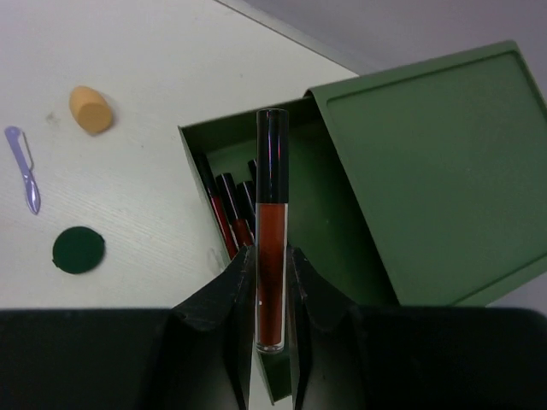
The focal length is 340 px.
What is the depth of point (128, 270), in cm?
38.4
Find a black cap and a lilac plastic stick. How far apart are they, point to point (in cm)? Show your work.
Black cap: at (272, 121), depth: about 12.8 cm
Lilac plastic stick: at (21, 162), depth: about 37.9 cm
Gap in the image plane: about 28.4 cm
Depth gap = 37.9 - 12.8 = 25.1 cm
Distance = sqrt(gap in the image plane^2 + depth gap^2) = sqrt(28.4^2 + 25.1^2) = 37.9 cm
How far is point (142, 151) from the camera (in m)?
0.414
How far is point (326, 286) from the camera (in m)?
0.094
